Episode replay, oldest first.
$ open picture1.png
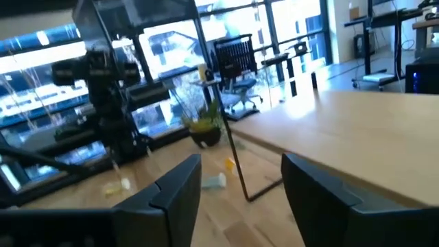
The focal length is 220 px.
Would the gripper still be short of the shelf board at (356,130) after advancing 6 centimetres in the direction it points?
Yes
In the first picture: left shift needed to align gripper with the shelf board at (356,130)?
No
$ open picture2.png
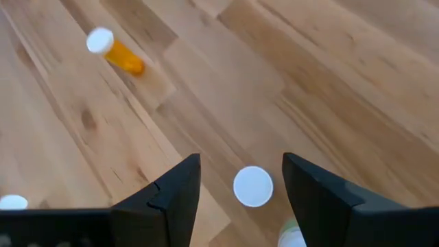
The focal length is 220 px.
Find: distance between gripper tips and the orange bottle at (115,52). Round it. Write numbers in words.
Nineteen centimetres
